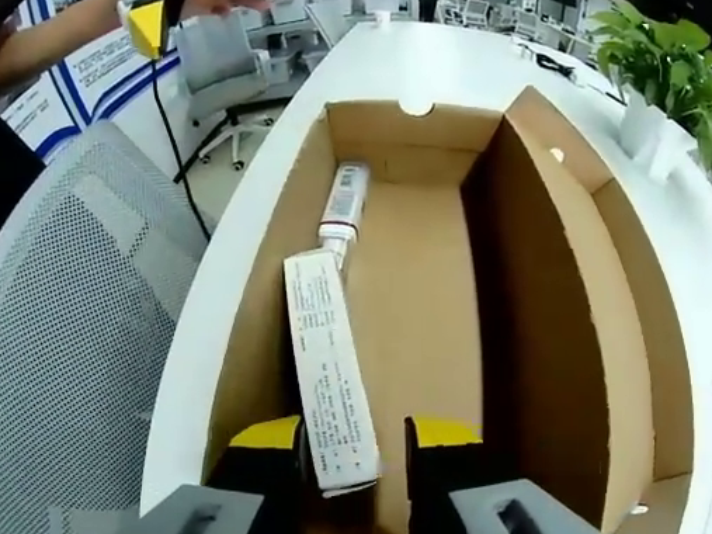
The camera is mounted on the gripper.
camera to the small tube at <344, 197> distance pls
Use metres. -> Approximately 0.228 metres.
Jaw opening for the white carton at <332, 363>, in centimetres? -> Approximately 2.6 centimetres.
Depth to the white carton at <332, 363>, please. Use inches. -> Approximately 4.8 inches.
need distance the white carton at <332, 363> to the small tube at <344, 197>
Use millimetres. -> Approximately 148 millimetres.
